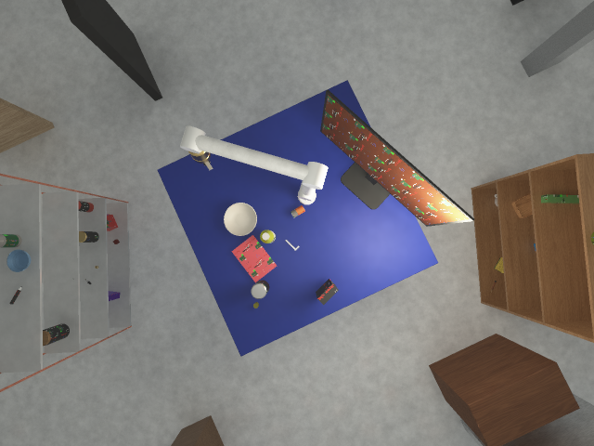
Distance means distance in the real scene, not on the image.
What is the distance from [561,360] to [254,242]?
86.97 inches

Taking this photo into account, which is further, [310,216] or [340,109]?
[310,216]

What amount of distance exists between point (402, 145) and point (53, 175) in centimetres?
246.7

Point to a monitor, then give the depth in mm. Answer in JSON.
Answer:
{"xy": [384, 169], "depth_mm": 1193}

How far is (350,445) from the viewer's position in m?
2.143

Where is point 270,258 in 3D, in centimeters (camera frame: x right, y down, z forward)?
(-12.1, 16.3, 147.5)

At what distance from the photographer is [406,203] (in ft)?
4.294

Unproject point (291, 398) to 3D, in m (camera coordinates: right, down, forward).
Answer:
(-0.034, 1.174, 2.168)

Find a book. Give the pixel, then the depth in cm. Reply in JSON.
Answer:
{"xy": [253, 258], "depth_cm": 147.7}

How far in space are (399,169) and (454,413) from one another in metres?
1.914

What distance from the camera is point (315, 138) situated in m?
1.513

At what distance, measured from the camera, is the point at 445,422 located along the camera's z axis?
213.7 centimetres

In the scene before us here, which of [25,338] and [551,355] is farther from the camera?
[551,355]

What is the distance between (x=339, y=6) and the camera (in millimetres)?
2311

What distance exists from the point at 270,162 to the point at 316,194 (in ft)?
1.664

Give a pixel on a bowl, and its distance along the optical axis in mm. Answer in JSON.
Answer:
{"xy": [240, 218], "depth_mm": 1496}

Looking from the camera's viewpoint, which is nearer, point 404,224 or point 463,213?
point 463,213

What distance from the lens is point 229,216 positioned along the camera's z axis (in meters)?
1.486

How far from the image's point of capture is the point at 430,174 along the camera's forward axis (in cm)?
223.0

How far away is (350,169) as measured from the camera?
4.892 ft
